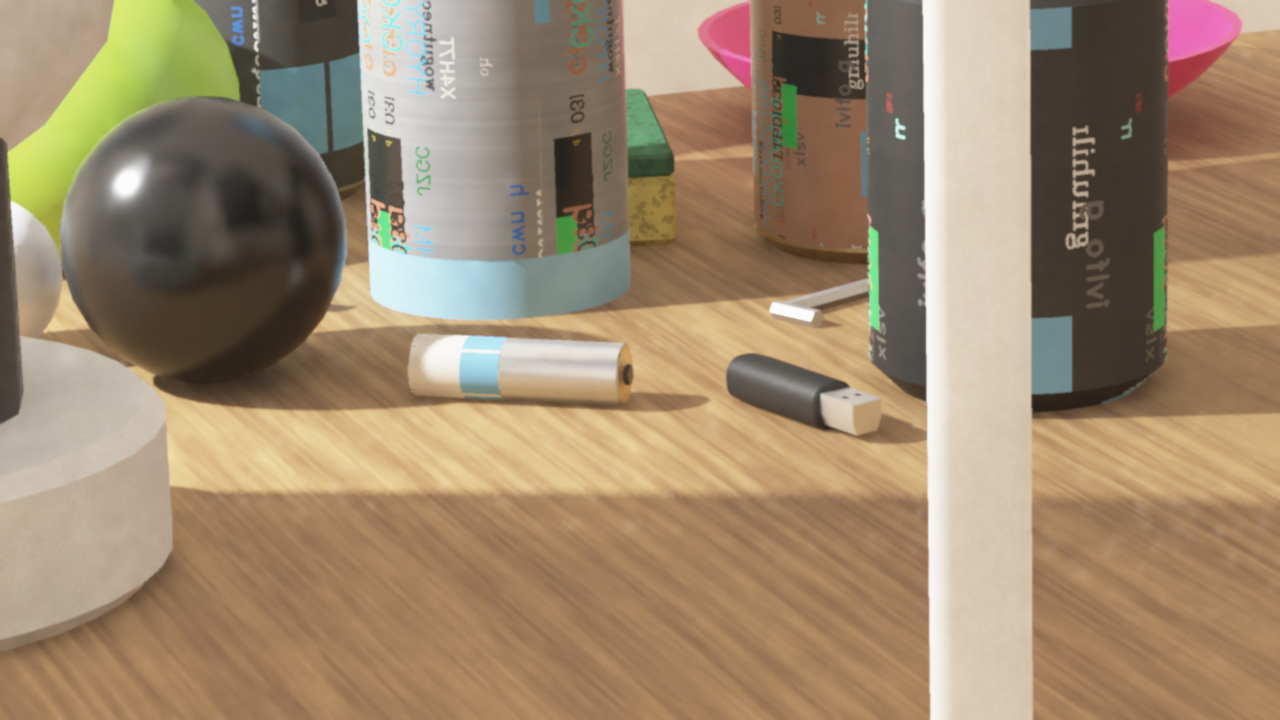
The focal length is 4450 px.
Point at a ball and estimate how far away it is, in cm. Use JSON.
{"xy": [203, 239], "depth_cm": 100.5}
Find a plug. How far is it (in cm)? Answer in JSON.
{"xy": [802, 394], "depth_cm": 98.9}
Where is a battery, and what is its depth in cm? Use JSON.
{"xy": [520, 369], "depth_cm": 101.2}
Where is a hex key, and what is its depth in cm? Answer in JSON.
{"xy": [818, 302], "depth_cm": 108.9}
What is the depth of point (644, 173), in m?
1.153
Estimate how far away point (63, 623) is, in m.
0.864
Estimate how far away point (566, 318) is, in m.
1.091
